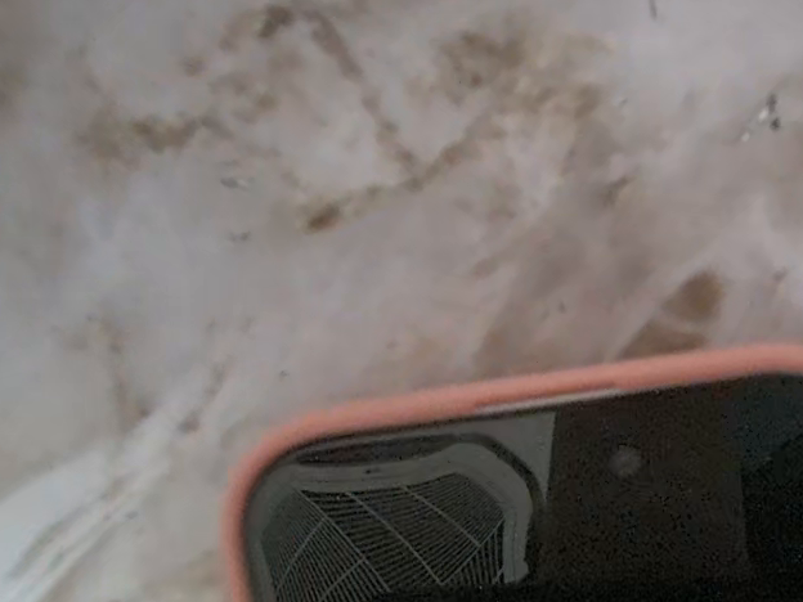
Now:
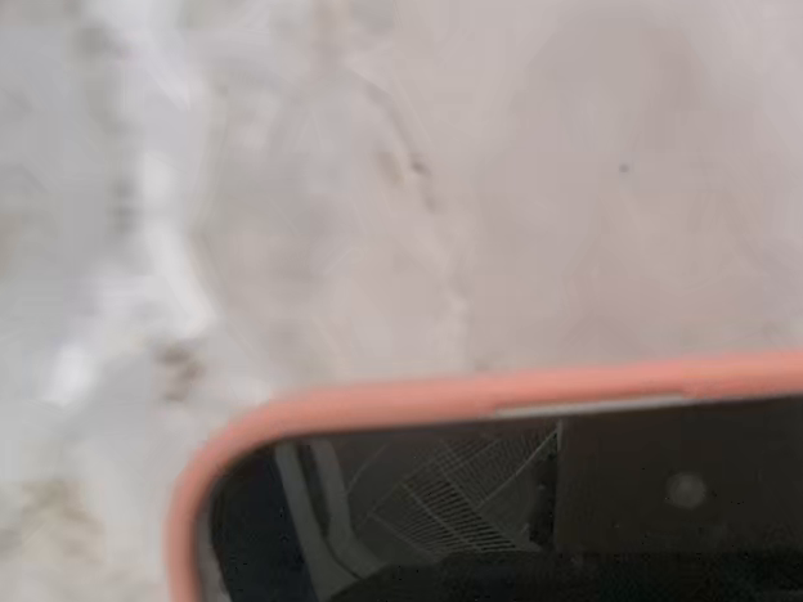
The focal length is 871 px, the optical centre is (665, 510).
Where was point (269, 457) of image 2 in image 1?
moved
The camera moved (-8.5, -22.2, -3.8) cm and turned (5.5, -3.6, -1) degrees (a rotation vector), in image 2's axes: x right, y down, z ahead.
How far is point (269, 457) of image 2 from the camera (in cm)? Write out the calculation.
In image 1: it moved, so can't triangulate
Depth ≈ 7.0 cm
